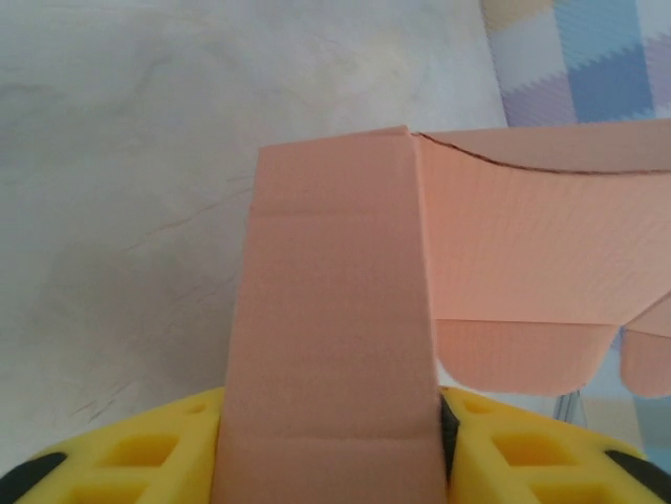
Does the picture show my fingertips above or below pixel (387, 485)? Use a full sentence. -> The fingertips appear above pixel (387, 485) in the picture.
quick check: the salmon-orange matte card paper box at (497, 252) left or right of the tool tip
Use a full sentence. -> To bring the tool in line with the salmon-orange matte card paper box at (497, 252), nudge it right.
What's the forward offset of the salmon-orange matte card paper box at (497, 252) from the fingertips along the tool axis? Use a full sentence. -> Only counting the approach direction, the salmon-orange matte card paper box at (497, 252) is forward of the fingertip plane by 5.6 cm.
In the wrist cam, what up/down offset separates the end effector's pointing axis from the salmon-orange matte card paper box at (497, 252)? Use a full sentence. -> The up/down move of the end effector in its own frame that lines it up with the salmon-orange matte card paper box at (497, 252) is 1.2 cm up.
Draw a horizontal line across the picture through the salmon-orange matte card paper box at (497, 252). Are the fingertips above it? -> No.
